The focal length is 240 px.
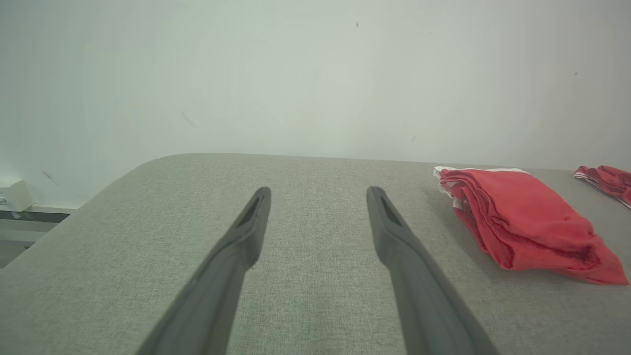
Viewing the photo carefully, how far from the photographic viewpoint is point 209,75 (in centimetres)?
56.0

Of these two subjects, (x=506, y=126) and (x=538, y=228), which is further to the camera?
(x=506, y=126)

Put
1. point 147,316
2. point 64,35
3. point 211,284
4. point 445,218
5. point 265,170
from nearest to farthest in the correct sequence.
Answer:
point 211,284 → point 147,316 → point 445,218 → point 265,170 → point 64,35

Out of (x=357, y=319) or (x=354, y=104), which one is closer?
(x=357, y=319)

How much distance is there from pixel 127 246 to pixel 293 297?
191 millimetres

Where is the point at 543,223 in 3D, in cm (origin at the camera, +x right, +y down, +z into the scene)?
(22.5, 3.5, 22.4)

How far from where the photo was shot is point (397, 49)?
0.54m

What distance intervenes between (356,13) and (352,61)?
9.5cm

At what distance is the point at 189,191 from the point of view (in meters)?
0.34

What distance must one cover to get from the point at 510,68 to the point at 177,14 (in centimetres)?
79.0

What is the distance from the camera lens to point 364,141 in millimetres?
643

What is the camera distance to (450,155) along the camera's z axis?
66.4cm

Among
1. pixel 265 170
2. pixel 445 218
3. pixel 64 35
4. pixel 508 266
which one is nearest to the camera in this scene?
pixel 508 266

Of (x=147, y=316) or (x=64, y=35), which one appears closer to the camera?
(x=147, y=316)

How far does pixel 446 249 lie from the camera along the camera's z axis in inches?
10.17

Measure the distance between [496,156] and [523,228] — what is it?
57.3cm

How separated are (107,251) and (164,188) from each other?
12.5cm

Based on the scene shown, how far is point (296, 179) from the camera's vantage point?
0.38 meters

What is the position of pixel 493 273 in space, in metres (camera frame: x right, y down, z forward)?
(0.180, 0.088, 0.235)

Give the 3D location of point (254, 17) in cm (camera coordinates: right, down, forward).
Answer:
(-13.4, -37.3, 50.8)

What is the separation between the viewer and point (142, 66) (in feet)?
1.79

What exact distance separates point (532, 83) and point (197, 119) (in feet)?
2.83

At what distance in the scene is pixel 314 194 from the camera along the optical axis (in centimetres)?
33.9
